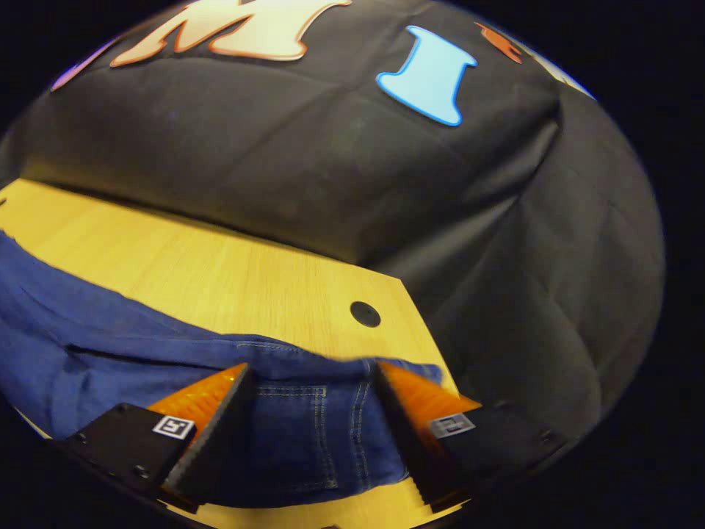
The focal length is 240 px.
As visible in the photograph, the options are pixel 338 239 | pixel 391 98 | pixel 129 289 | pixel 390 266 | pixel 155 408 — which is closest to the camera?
pixel 155 408

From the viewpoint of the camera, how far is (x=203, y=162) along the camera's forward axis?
265 mm

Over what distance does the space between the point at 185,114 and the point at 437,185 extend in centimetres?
45.8

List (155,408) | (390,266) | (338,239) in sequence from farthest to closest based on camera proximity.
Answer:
1. (390,266)
2. (338,239)
3. (155,408)

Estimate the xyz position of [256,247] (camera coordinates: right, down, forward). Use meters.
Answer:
(-0.159, -0.032, 0.368)

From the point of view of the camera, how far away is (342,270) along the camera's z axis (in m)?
0.45

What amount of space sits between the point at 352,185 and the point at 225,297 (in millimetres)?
259

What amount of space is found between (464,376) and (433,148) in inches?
28.28

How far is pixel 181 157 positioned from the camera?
0.25 meters

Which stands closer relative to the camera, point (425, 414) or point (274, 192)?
point (425, 414)

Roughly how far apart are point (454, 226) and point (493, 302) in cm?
30.2

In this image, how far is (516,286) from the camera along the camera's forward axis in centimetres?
57.4

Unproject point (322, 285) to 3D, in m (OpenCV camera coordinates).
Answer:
(-0.048, 0.038, 0.373)

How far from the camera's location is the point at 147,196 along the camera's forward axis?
0.895 feet

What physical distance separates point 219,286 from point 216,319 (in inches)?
2.34

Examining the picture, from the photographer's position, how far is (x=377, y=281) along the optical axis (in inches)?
18.89

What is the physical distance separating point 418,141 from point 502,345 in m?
0.65

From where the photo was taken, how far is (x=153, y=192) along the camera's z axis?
0.889 feet

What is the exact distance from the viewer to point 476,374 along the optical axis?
0.59 meters

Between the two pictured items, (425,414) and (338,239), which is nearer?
(425,414)

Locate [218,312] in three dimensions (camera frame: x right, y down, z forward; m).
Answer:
(-0.152, 0.063, 0.232)

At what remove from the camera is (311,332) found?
27.9cm

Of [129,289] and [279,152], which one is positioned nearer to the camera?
[129,289]
